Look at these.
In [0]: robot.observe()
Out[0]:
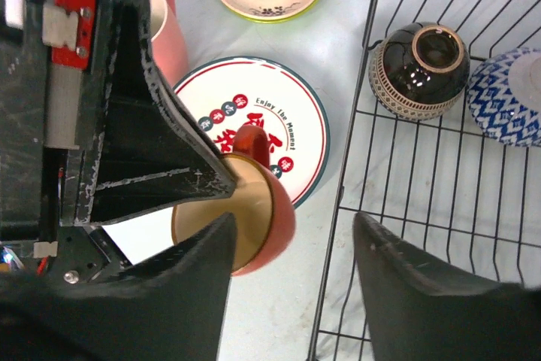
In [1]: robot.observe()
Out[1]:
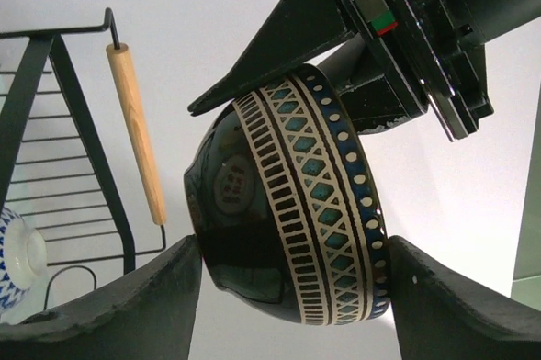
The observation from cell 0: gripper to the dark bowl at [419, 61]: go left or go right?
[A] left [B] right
[B]
